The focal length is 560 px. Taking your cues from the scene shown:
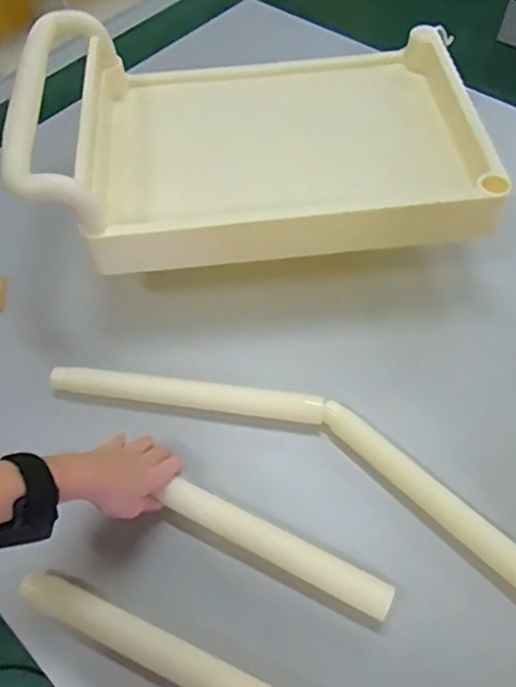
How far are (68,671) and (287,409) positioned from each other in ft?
1.067

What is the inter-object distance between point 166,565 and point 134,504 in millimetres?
105

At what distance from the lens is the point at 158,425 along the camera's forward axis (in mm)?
654

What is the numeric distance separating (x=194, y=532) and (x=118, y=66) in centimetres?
60.9

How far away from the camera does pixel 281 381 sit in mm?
739

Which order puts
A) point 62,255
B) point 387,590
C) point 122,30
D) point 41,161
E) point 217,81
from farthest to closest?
point 122,30, point 217,81, point 62,255, point 41,161, point 387,590

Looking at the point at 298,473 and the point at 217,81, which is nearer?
the point at 298,473

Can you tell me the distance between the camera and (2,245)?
94.4cm

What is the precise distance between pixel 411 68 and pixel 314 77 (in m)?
0.133

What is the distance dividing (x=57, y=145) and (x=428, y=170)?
1.445 ft

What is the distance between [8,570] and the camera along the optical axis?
0.525 m

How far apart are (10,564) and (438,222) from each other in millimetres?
564

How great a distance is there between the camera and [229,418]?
64.5cm

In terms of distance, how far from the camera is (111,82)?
0.759 meters

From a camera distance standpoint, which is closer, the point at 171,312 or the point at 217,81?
the point at 171,312

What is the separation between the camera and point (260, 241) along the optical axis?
0.639m

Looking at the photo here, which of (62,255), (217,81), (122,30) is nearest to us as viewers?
(62,255)

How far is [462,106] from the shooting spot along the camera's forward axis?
0.726 meters

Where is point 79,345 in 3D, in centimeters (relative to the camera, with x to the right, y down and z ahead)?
(-22.9, 0.2, 71.3)

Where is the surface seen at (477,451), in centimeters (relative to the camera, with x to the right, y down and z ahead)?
(25.3, 12.5, 65.9)

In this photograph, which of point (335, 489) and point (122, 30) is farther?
point (122, 30)

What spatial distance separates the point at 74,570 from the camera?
557mm

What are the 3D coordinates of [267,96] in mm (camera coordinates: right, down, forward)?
(13, -350, 792)
